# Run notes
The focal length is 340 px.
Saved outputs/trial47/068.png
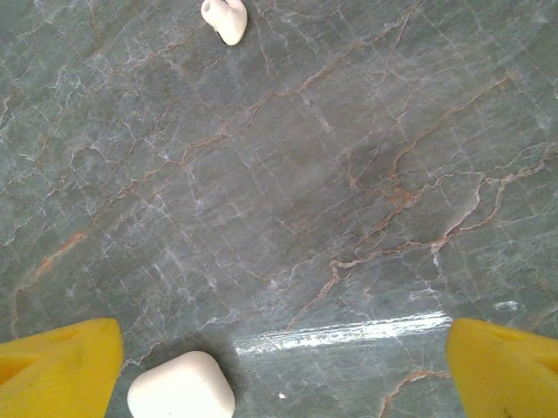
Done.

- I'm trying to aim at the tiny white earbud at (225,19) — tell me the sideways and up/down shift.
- Move 2.7 cm left and 8.2 cm up.
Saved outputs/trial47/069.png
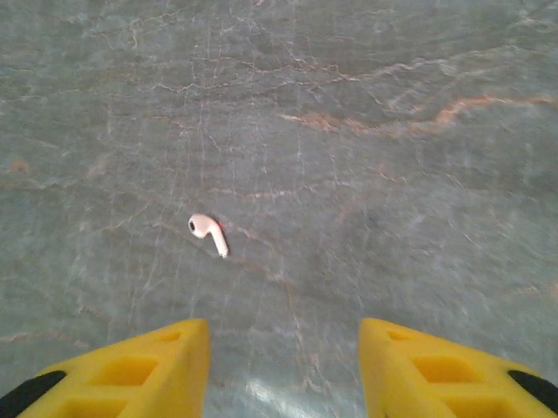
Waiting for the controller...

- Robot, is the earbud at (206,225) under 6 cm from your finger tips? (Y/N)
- N
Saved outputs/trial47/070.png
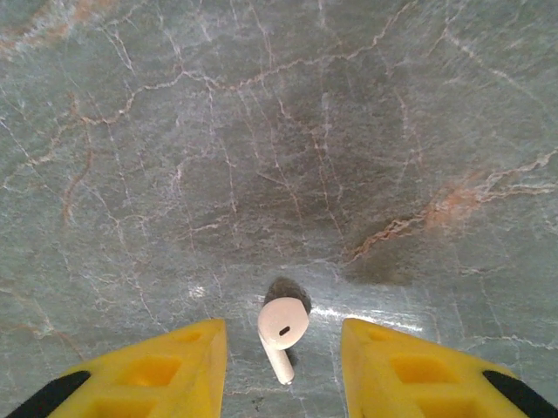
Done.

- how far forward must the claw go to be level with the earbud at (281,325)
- It's 1.0 cm.
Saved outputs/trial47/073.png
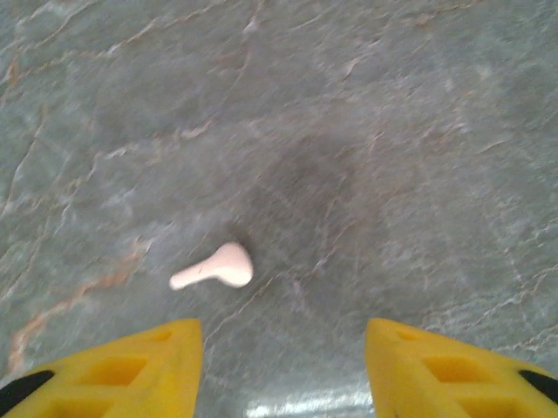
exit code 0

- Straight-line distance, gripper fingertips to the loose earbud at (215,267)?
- It's 4.4 cm.
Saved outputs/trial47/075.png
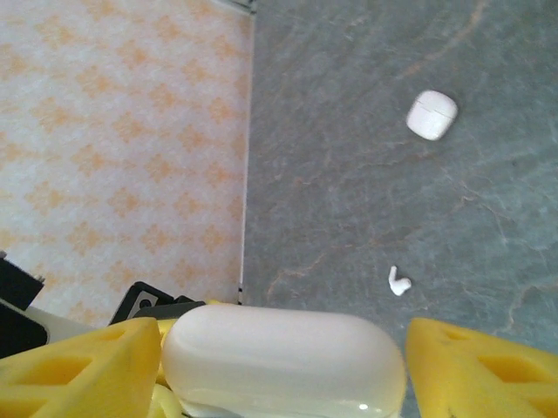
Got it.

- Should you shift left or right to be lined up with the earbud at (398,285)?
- The earbud at (398,285)? right.
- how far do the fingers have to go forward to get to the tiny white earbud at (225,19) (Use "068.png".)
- 11.0 cm more.
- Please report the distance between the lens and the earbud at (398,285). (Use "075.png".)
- I'd say 38.0 cm.
